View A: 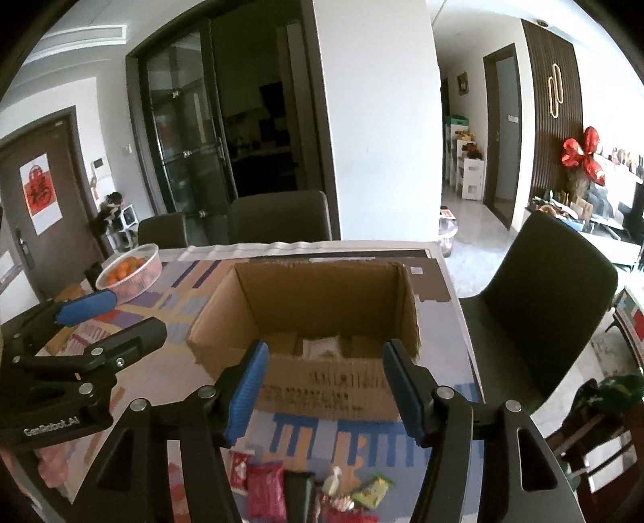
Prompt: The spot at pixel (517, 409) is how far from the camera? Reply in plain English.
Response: Measured from the camera, the spot at pixel (517, 409) is 5.6 cm away.

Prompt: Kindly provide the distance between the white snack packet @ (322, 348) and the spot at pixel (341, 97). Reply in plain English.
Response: Taking depth into account, the white snack packet @ (322, 348) and the spot at pixel (341, 97) are 123.9 cm apart.

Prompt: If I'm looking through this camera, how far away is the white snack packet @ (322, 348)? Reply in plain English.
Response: The camera's distance to the white snack packet @ (322, 348) comes out to 34.9 cm.

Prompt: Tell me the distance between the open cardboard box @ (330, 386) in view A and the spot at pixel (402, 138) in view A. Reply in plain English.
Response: The open cardboard box @ (330, 386) in view A and the spot at pixel (402, 138) in view A are 127.8 cm apart.

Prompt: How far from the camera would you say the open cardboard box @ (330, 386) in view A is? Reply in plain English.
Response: The z-distance from the camera to the open cardboard box @ (330, 386) in view A is 21.8 cm.

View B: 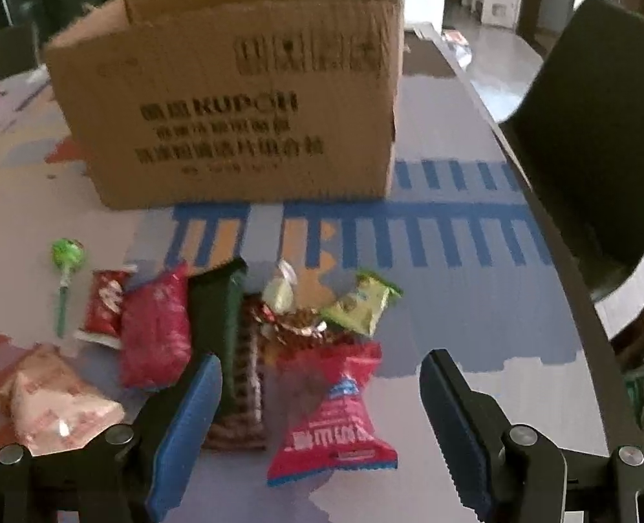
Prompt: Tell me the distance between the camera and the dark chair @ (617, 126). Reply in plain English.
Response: The camera's distance to the dark chair @ (617, 126) comes out to 48.7 cm.

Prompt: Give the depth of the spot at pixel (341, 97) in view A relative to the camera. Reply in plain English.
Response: The spot at pixel (341, 97) in view A is at a depth of 103.3 cm.

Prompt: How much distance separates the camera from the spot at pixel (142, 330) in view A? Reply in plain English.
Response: The spot at pixel (142, 330) in view A sits 10.3 cm from the camera.

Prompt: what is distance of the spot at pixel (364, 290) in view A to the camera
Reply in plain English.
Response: The distance from the camera to the spot at pixel (364, 290) in view A is 32.5 cm.

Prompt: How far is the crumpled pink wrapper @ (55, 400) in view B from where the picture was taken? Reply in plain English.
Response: The distance between the lens and the crumpled pink wrapper @ (55, 400) in view B is 16.7 cm.

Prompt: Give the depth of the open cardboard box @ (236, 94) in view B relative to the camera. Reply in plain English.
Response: The depth of the open cardboard box @ (236, 94) in view B is 22.1 cm.

